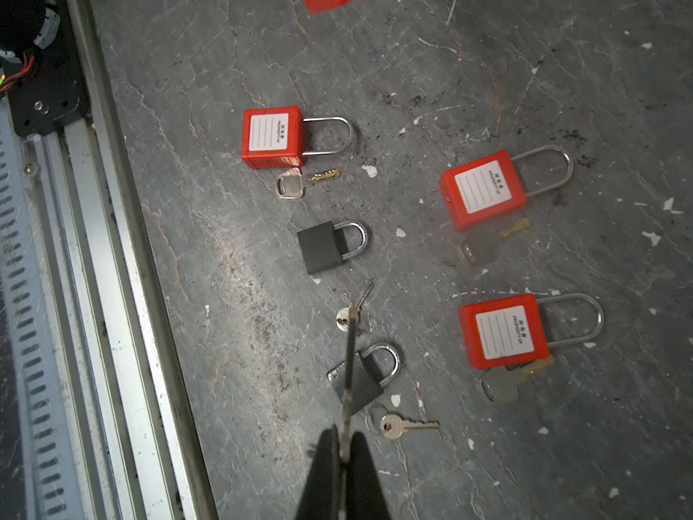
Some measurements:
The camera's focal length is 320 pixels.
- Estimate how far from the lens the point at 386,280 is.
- Around 242 millimeters.
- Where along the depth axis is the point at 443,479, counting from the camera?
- Around 220 millimeters.
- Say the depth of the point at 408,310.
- Around 238 millimeters.
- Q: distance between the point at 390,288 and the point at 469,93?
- Around 154 millimeters.
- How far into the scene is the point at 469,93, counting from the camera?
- Around 253 millimeters.
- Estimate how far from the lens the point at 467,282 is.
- Around 235 millimeters.
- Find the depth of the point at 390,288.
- Around 241 millimeters.
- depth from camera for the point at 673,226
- Around 223 millimeters.
